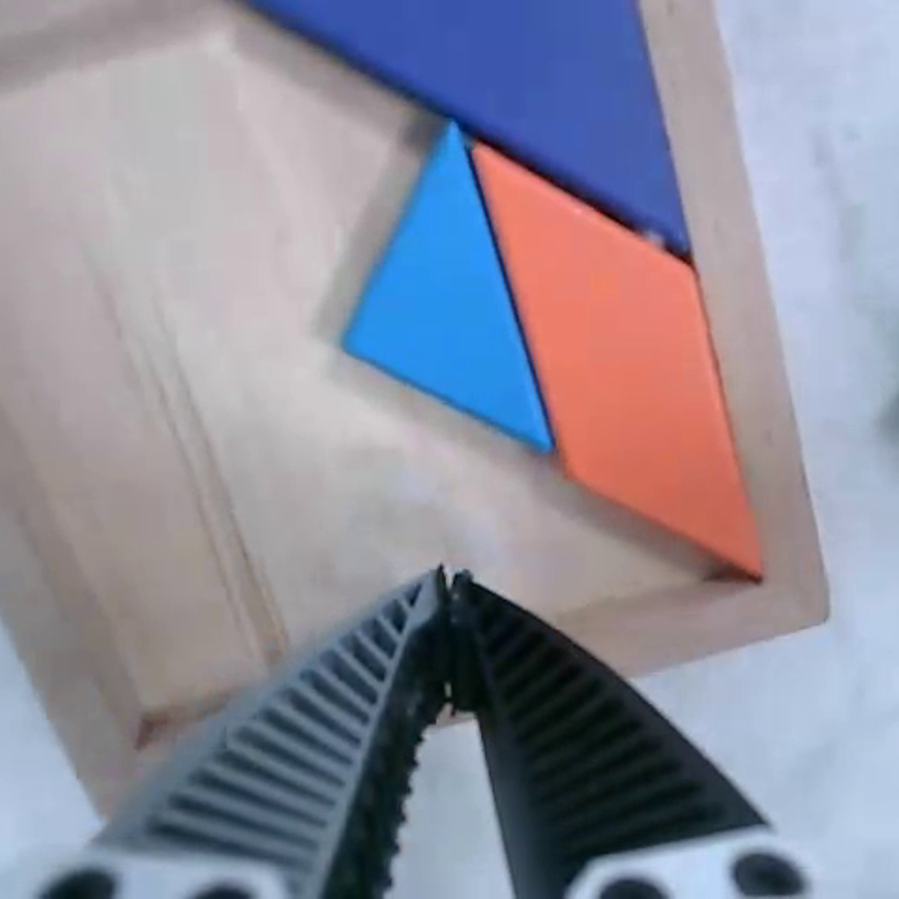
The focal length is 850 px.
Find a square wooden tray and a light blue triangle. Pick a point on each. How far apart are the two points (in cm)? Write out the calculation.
Square wooden tray: at (750, 403), depth ~ 11.6 cm
Light blue triangle: at (450, 300), depth ~ 10.9 cm
Difference across the image ~ 4.2 cm
Depth difference = 11.6 - 10.9 = 0.7 cm
Straight-line distance = sqrt(difference across the image**2 + depth difference**2) = sqrt(4.2**2 + 0.7**2) = 4.3 cm
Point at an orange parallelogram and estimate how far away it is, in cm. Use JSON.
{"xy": [637, 366], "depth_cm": 11.3}
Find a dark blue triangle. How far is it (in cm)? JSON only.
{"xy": [515, 75], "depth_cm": 10.3}
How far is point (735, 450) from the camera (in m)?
0.117
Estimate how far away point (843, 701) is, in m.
0.136
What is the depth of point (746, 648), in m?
0.132
